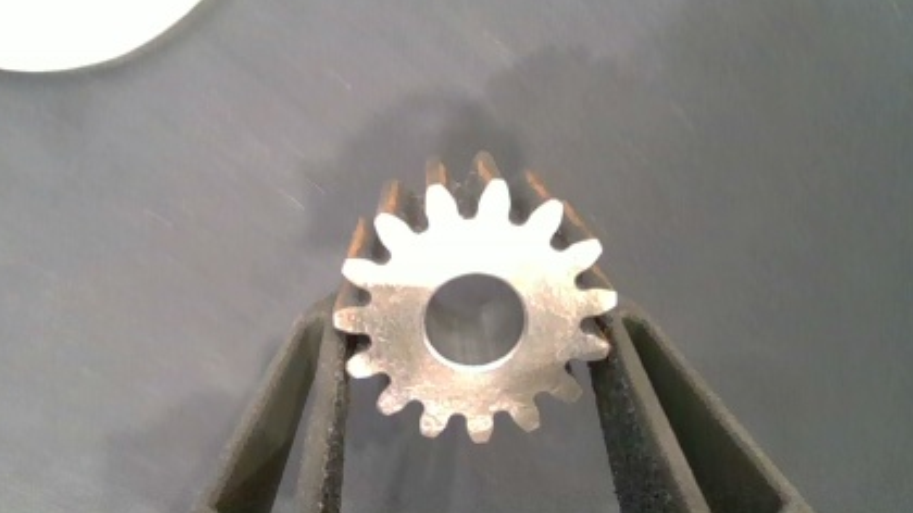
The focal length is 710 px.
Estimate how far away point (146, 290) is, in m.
0.205
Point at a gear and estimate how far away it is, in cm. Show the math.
Pixel: (446, 246)
Edge pixels: (405, 405), (546, 194)
Size in pixels = √((546 − 405)² + (405 − 194)²) = 254 px
Physical size ≈ 3.7 cm
Depth = focal length × physical size ÷ size in pixels = 710 × 3.7 ÷ 254 = 10.3 cm
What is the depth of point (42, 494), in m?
0.224
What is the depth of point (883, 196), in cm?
18.5
